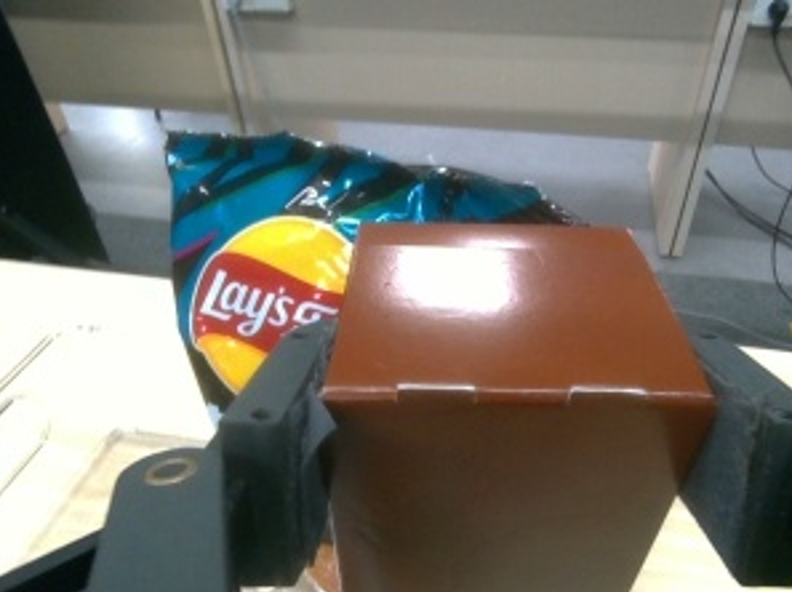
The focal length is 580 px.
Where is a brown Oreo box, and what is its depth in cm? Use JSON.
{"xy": [518, 398], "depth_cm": 7.7}
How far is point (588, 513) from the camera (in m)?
0.090
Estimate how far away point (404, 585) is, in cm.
10.1
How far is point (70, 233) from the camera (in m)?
1.286
